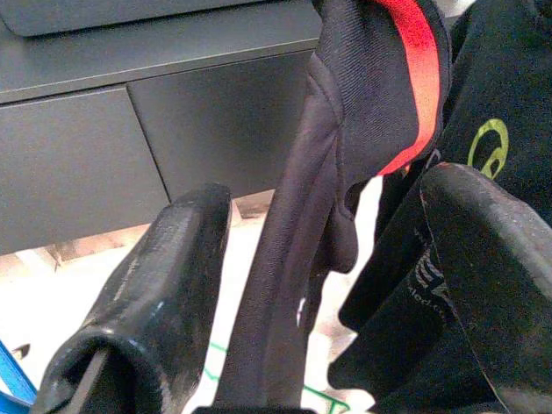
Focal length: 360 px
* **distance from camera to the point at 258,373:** 3.9 in
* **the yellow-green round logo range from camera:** 10.6 in
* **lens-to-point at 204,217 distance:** 2.9 in
